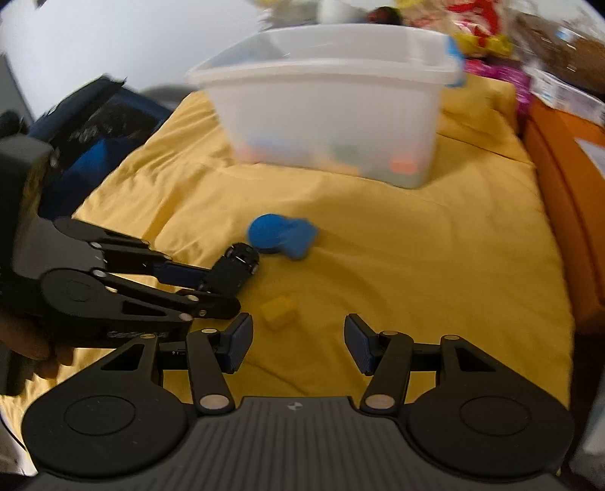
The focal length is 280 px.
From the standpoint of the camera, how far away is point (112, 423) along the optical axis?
41 millimetres

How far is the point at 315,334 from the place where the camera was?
194mm

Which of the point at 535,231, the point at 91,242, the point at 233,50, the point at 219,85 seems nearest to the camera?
the point at 91,242

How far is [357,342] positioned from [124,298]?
0.126m

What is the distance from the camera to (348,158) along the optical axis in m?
0.277

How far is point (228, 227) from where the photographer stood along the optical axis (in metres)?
0.269

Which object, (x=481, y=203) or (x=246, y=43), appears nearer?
(x=481, y=203)

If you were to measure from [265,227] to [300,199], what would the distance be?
50 mm

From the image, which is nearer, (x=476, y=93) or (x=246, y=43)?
(x=476, y=93)

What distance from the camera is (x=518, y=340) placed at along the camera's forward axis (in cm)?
15.3

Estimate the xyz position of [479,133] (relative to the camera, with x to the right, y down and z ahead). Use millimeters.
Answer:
(220, -150, 274)

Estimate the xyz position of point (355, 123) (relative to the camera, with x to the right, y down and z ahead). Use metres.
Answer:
(0.050, -0.120, 0.236)

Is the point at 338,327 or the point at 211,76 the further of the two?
the point at 211,76

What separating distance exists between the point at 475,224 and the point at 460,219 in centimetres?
1.5

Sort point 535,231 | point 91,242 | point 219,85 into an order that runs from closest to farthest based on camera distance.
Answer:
point 91,242 → point 535,231 → point 219,85

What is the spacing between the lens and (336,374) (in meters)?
0.173

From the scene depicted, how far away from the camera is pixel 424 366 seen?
84 mm

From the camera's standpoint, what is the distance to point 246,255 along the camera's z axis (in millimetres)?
228

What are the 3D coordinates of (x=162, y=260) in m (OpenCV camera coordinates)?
(-0.110, 0.005, 0.205)

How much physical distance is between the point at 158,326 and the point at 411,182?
25.8 cm

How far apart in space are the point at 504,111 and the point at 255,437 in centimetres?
39.4

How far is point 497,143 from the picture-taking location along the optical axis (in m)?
0.260

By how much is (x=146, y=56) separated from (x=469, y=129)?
1078 millimetres
